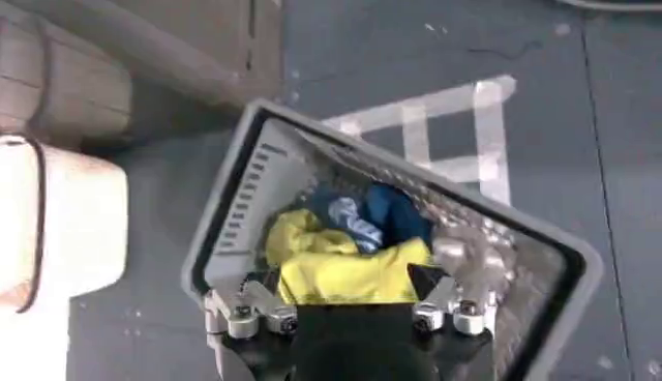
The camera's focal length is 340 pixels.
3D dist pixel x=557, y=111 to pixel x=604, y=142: 6.0 cm
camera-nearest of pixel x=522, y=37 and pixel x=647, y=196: Pixel x=647, y=196
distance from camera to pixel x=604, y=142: 37.4 cm
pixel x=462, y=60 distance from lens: 45.2 cm
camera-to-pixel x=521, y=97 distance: 41.7 cm
